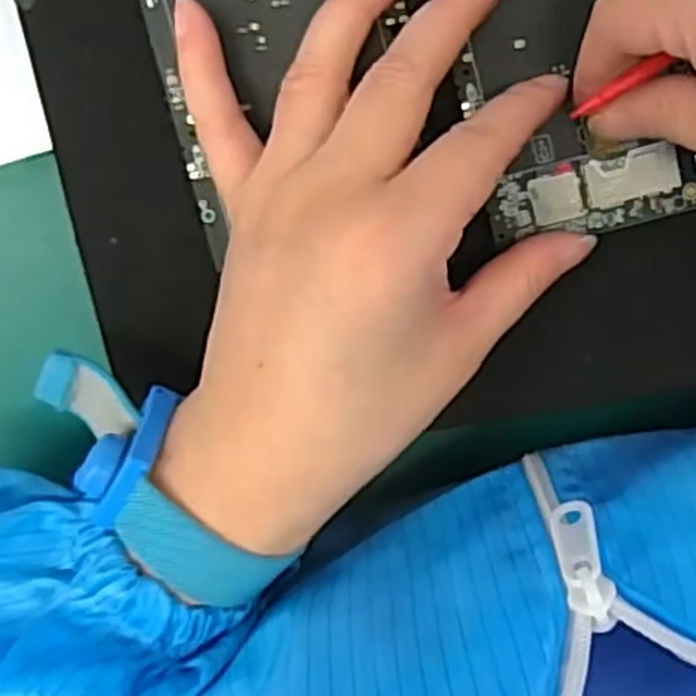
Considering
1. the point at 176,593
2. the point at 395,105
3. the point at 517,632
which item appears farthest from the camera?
the point at 176,593

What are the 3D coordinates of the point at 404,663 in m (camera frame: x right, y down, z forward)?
(0.013, 0.070, 0.202)

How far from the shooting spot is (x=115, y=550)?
0.25 m

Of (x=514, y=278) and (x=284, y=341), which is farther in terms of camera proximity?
(x=514, y=278)

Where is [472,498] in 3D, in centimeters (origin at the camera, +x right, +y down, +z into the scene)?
(3.5, 4.2, 24.4)

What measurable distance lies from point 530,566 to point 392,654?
37mm

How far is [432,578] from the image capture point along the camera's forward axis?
0.22 meters

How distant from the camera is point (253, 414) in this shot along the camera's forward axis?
23.0 cm

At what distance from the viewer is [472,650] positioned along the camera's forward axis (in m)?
0.20

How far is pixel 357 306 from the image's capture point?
0.21 m

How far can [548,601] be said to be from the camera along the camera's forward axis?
7.68 inches

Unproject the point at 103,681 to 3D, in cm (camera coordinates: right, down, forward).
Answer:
(-5.7, 7.9, 22.9)

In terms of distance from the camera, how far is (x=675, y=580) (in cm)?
19.5

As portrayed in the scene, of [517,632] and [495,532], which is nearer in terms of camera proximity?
[517,632]

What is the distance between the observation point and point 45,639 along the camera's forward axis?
0.784ft

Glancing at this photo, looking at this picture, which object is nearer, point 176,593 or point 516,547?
point 516,547

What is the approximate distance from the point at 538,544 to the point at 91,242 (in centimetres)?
16.5

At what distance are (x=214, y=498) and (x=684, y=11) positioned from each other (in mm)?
166

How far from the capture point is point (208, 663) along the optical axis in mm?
240

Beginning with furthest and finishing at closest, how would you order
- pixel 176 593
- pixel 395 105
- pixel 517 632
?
pixel 176 593 → pixel 395 105 → pixel 517 632

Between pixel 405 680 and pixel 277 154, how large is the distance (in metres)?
0.13

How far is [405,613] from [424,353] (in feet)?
0.21
